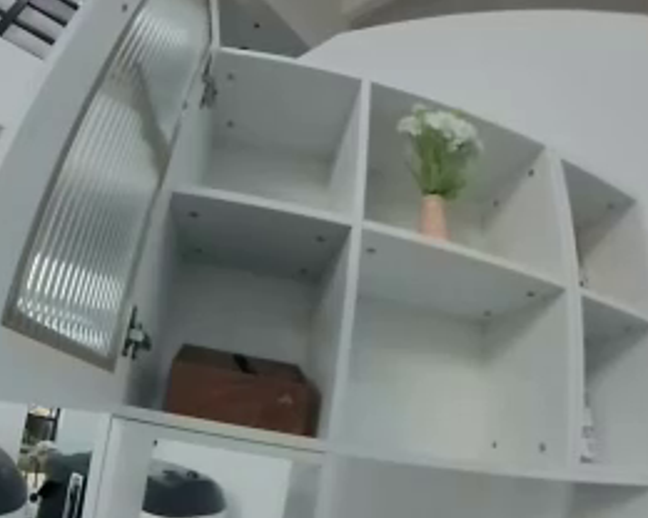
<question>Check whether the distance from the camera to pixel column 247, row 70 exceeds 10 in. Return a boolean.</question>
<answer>True</answer>
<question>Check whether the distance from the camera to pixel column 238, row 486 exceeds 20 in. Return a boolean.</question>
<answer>True</answer>
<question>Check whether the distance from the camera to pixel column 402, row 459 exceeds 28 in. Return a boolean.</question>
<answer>False</answer>
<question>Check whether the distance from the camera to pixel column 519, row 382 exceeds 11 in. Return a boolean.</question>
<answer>True</answer>
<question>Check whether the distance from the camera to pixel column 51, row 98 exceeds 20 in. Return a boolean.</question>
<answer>False</answer>
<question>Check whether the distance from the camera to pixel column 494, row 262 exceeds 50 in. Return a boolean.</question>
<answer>False</answer>
